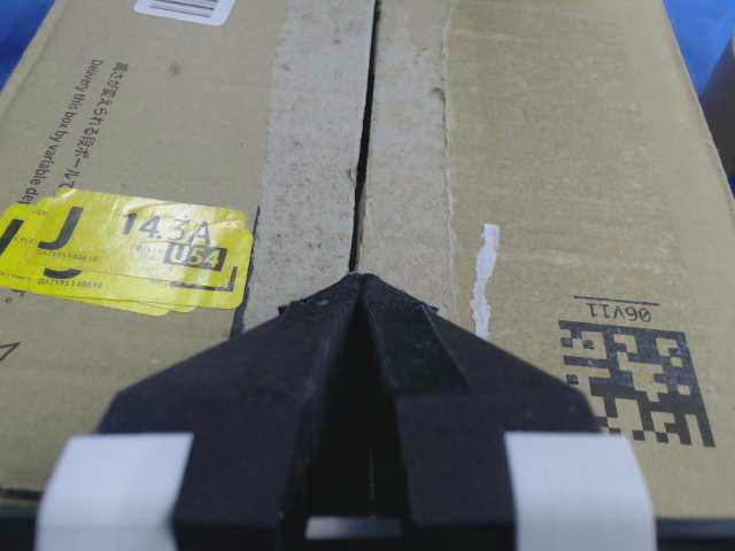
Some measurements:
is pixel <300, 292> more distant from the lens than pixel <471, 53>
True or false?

false

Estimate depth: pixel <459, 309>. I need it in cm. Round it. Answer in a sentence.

The distance from the camera to pixel <459, 309> is 19 cm.

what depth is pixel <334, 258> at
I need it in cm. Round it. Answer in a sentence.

From where the picture was taken, pixel <334, 258> is about 19 cm away.

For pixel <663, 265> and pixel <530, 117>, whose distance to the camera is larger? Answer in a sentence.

Between pixel <663, 265> and pixel <530, 117>, the one lying at greater depth is pixel <530, 117>.

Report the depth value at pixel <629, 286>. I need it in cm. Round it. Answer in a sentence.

The depth at pixel <629, 286> is 19 cm.

